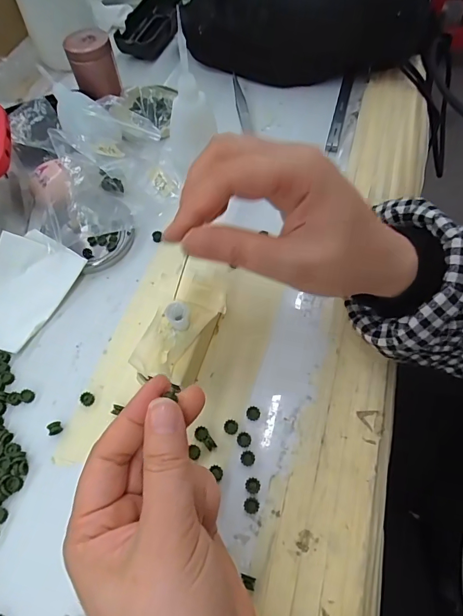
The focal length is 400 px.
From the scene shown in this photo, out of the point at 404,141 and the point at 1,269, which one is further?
the point at 404,141

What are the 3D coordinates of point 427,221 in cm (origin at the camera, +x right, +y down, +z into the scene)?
(11.7, -5.2, 24.4)

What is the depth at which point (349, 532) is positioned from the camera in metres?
0.231

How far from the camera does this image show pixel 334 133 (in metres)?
0.379

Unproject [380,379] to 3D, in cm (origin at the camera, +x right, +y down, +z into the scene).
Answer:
(9.9, 4.8, 27.3)

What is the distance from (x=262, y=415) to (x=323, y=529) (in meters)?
0.072

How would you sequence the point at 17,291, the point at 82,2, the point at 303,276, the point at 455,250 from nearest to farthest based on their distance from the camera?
the point at 303,276 → the point at 455,250 → the point at 17,291 → the point at 82,2

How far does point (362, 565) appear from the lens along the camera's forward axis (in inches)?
8.81

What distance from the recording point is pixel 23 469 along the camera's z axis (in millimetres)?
250

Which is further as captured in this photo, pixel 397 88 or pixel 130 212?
pixel 397 88

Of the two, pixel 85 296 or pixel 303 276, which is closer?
pixel 303 276

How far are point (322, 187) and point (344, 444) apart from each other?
15.8 centimetres

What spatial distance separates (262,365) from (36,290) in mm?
182

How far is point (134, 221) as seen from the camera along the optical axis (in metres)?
0.346

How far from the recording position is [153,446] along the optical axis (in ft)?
0.582

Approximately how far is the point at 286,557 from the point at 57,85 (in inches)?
17.11

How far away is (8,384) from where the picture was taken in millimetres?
281

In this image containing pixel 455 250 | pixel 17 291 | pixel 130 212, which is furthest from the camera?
pixel 130 212

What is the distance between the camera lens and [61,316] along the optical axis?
308 mm

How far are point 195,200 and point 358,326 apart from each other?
13.8 cm

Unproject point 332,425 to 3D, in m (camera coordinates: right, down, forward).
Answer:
(0.064, 0.074, 0.260)

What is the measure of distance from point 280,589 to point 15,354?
229mm

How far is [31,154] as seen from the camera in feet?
1.222
